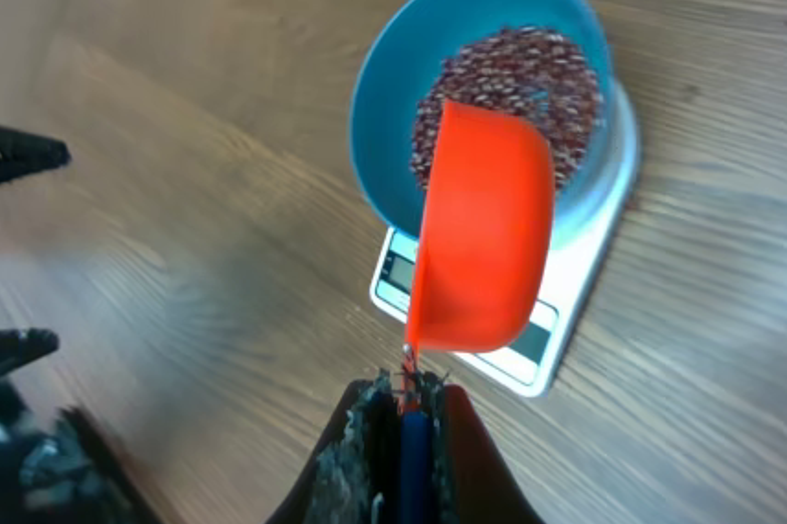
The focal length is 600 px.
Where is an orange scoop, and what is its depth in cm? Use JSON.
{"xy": [490, 195], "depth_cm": 12.6}
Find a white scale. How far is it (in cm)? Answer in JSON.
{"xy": [517, 364], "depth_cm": 38.4}
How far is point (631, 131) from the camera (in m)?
0.369
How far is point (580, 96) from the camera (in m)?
0.359
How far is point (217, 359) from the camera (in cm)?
56.0
